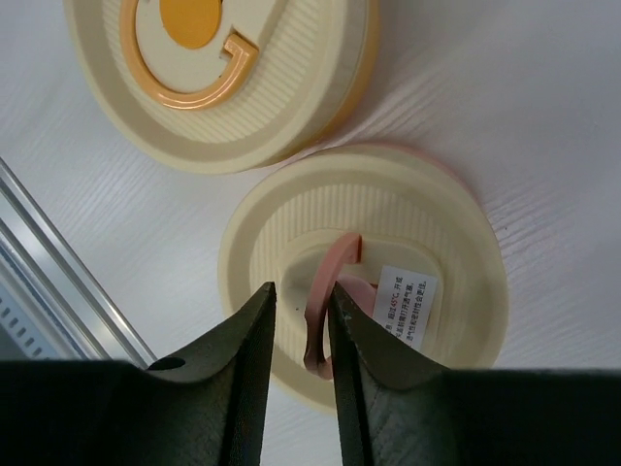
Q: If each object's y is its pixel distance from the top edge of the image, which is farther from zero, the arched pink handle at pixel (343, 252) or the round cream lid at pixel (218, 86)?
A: the arched pink handle
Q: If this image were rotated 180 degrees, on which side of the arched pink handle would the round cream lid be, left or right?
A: right
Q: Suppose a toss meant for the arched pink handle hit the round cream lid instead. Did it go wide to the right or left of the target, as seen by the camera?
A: left
